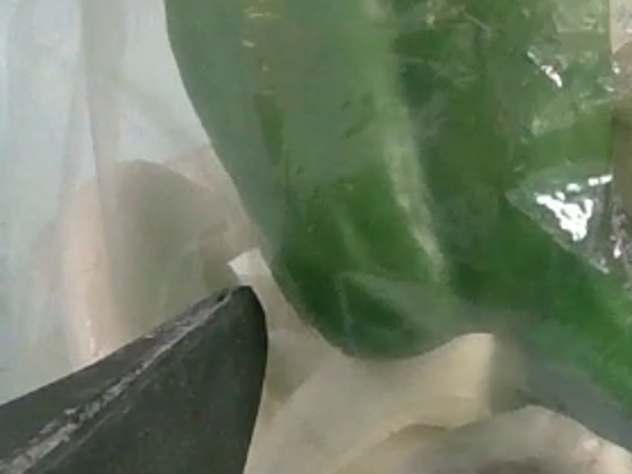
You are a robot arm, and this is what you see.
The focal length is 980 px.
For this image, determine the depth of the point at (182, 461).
Looks like 121 mm.
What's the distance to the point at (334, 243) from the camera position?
The depth is 139 mm.
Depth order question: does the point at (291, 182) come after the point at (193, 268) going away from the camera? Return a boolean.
false
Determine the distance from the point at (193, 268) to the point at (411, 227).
It's about 44 mm.
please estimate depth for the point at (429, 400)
Around 142 mm.
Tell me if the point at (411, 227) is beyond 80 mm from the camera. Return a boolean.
true
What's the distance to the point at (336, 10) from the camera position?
Roughly 140 mm from the viewpoint.
